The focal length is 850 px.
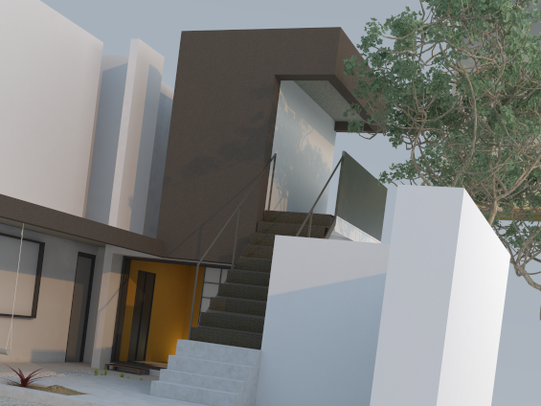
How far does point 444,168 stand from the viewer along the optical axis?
13.6 meters

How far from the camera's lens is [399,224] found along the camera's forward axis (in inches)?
254

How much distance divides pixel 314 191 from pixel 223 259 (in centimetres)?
323

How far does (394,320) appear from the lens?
249 inches

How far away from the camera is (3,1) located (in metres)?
13.0

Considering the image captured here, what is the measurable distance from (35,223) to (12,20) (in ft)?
13.2

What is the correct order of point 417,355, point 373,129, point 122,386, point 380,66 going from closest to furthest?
point 417,355 → point 122,386 → point 380,66 → point 373,129

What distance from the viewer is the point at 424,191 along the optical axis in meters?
6.42

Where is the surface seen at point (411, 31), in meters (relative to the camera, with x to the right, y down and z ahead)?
(1.57, -1.91, 10.05)

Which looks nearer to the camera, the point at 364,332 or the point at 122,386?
the point at 364,332

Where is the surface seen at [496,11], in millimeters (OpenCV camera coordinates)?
(2473, -2065, 9903)

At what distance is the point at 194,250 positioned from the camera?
13.8 meters

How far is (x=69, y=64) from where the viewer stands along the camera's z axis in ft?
48.2

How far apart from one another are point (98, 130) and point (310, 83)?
4214 mm

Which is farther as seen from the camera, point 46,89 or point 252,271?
point 46,89

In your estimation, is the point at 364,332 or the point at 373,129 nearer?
the point at 364,332

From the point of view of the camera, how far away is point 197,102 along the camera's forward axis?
46.7 feet

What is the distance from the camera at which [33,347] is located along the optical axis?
1396 cm

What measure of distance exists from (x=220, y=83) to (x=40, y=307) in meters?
4.80

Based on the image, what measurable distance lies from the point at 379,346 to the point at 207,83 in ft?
28.4

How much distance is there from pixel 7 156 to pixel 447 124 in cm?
669

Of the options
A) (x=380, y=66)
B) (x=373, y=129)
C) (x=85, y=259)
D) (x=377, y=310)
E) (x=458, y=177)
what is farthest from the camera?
(x=373, y=129)

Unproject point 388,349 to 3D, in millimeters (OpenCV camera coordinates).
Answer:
(883, 1095, 6298)
